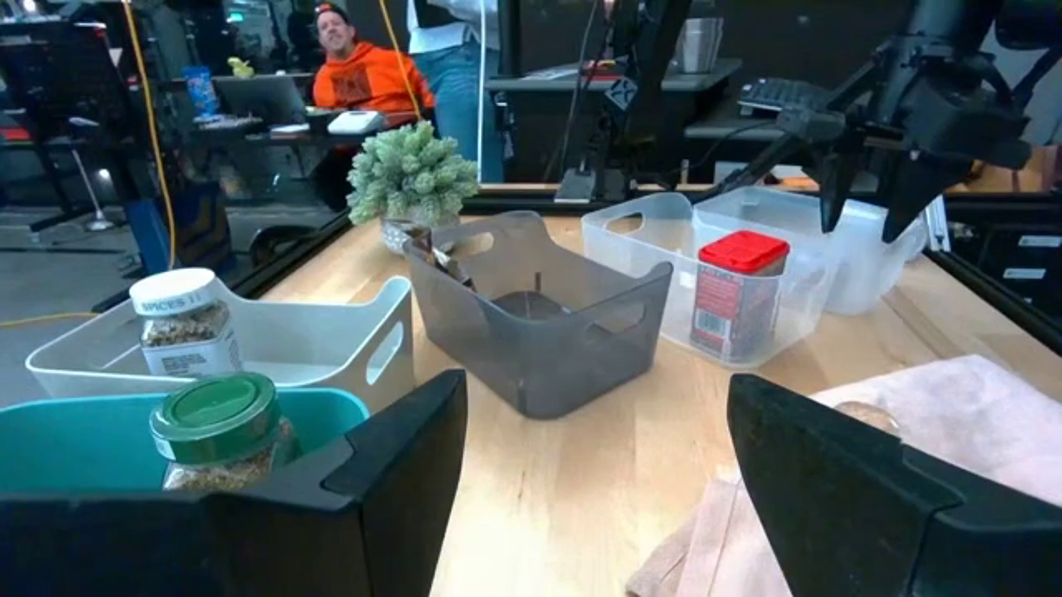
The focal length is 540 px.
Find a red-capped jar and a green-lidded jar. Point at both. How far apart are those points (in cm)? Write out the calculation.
Red-capped jar: at (742, 259), depth ≈ 39.2 cm
Green-lidded jar: at (223, 431), depth ≈ 19.7 cm
Offset across the image ≈ 27.8 cm
Depth offset = 39.2 − 19.7 = 19.5 cm
Distance = √(offset across the image² + depth offset²) = √(27.8² + 19.5²) = 34.0 cm
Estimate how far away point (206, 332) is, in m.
0.324
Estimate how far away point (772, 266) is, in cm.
40.0
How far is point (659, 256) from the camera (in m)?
0.423
